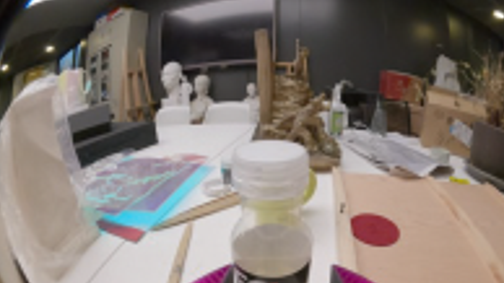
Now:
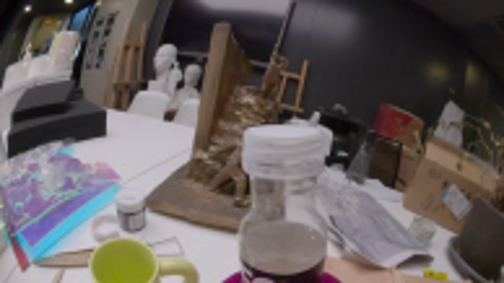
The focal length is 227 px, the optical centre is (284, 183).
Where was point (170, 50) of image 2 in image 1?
[174, 67]
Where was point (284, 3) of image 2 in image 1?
[269, 1]
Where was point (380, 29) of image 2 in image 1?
[361, 5]
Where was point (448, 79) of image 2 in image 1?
[433, 35]
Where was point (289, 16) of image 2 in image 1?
[277, 12]
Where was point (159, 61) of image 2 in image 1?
[167, 79]
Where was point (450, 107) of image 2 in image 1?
[442, 61]
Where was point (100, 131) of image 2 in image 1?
[152, 139]
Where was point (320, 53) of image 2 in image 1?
[314, 38]
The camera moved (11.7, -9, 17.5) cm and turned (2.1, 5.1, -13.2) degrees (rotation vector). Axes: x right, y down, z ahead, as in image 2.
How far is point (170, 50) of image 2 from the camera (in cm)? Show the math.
Same point in image 1: (174, 67)
Lens distortion: too large to triangulate
Depth by eye ~ 184.7 cm
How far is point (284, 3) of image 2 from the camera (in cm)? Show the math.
Same point in image 1: (269, 1)
Lens distortion: too large to triangulate
Depth by eye ~ 181.2 cm
